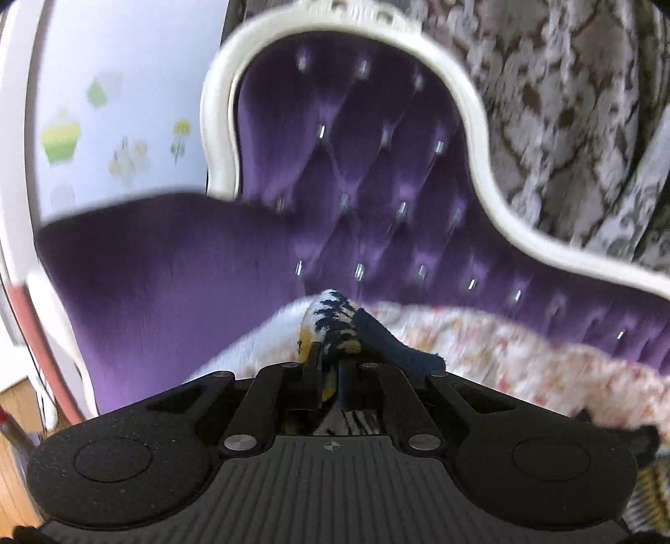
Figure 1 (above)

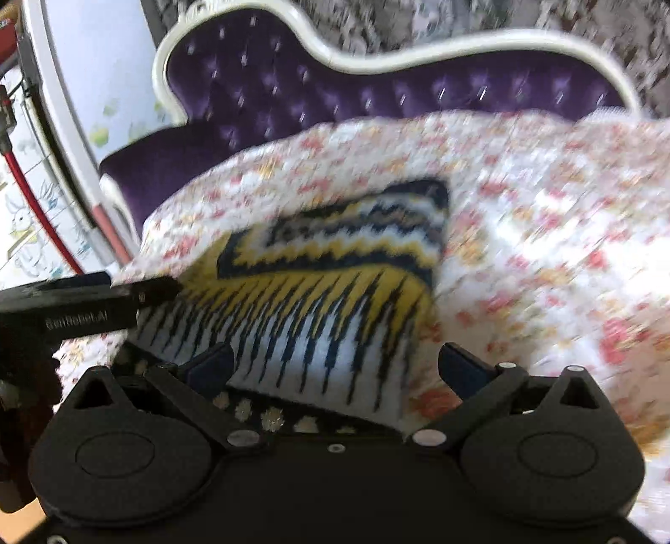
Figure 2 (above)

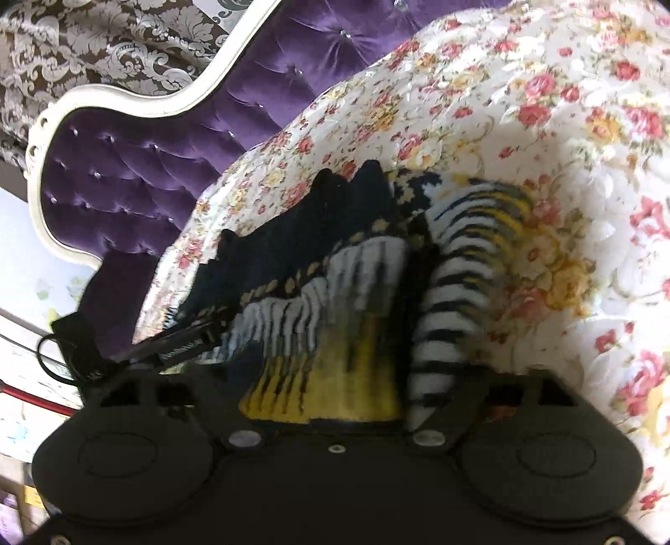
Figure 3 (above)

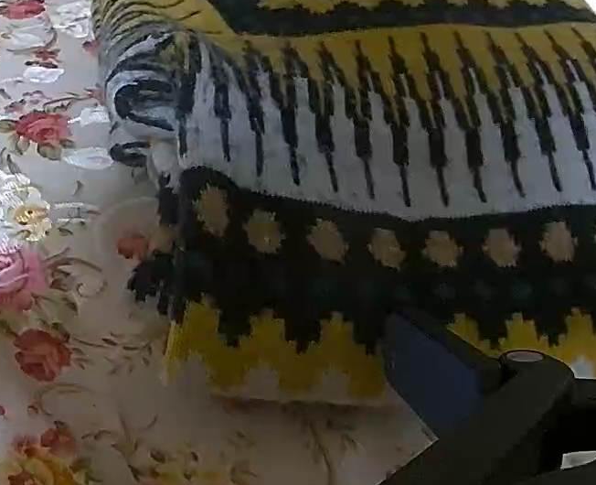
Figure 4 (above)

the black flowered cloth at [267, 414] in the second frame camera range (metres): 0.13
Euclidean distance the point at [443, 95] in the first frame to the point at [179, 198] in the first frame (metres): 0.44
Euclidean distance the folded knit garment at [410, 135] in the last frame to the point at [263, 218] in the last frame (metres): 0.06
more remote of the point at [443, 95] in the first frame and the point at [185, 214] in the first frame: point at [443, 95] in the first frame
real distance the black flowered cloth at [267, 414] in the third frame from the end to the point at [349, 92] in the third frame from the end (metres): 0.77
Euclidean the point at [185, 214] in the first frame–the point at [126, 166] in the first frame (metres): 0.20
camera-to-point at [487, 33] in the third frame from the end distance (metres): 0.47
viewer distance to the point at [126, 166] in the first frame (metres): 0.39
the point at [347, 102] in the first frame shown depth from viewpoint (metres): 0.41
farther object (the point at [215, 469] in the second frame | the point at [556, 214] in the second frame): point at [556, 214] in the second frame
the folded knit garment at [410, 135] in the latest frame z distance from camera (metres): 0.19
